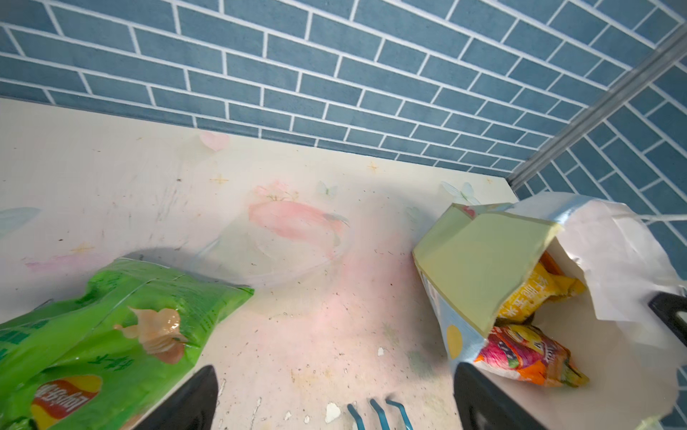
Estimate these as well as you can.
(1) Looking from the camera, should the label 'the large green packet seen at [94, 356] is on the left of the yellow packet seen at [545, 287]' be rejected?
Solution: No
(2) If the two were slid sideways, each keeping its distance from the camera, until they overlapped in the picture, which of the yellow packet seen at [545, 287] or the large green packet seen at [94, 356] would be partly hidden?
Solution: The yellow packet
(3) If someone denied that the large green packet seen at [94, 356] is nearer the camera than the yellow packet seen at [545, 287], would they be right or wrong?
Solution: Wrong
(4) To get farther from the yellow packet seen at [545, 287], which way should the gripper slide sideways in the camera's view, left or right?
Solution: Left
